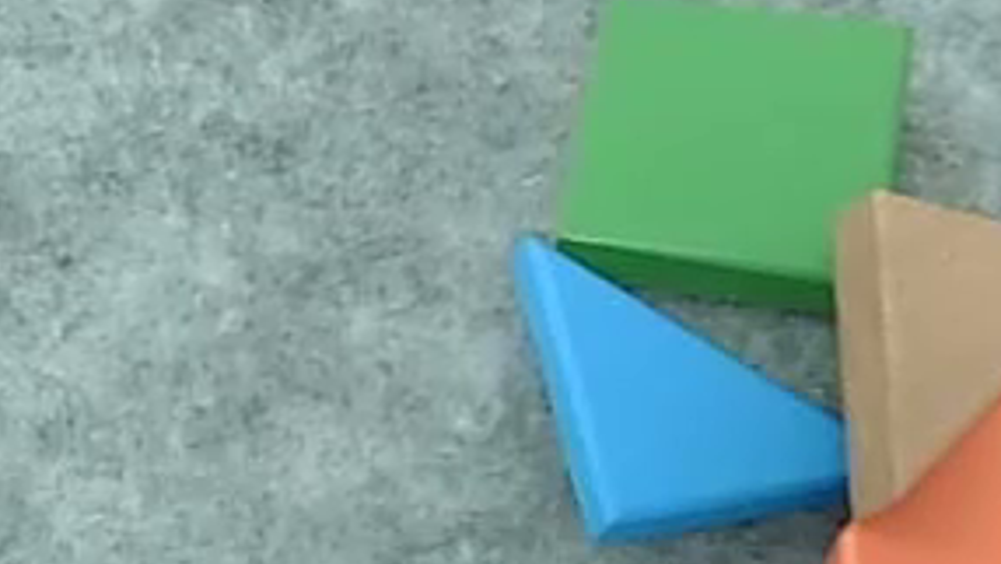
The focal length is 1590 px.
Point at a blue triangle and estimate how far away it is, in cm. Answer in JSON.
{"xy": [680, 436], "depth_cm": 15.3}
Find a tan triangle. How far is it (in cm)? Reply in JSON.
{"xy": [953, 296], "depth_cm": 15.2}
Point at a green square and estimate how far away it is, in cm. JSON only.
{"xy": [733, 120], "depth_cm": 16.9}
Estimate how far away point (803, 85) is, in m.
0.17
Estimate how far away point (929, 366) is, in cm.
14.9
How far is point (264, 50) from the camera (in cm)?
18.1
